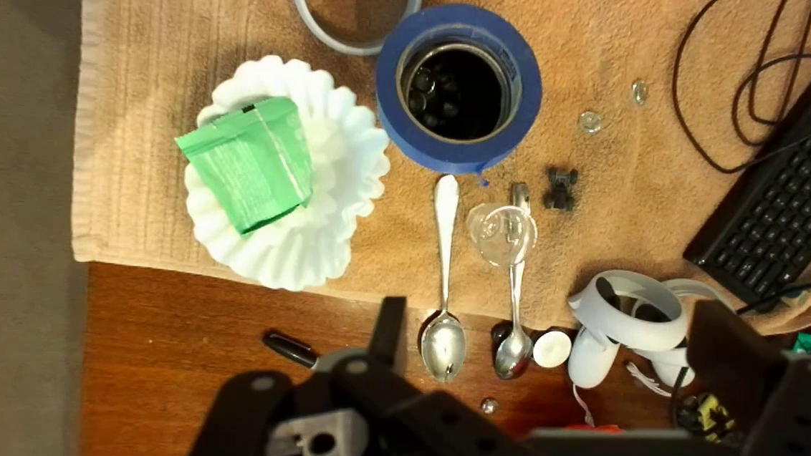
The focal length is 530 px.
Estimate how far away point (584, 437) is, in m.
0.10
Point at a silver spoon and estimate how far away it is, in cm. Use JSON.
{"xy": [444, 333], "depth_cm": 49.9}
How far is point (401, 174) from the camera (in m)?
0.45
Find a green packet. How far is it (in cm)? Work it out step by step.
Pixel: (246, 151)
Endpoints: (231, 113), (281, 217)
Size in the image = √((281 − 231)² + (217 − 113)²) = 115 px
Physical size ≈ 8.3 cm
Depth = focal length × physical size / size in the image = 530 × 8.3 / 115 = 38.3 cm
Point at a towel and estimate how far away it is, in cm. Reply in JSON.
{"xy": [164, 47], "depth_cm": 37.7}
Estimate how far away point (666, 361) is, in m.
0.49
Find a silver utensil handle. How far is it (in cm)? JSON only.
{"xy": [447, 185], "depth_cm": 45.4}
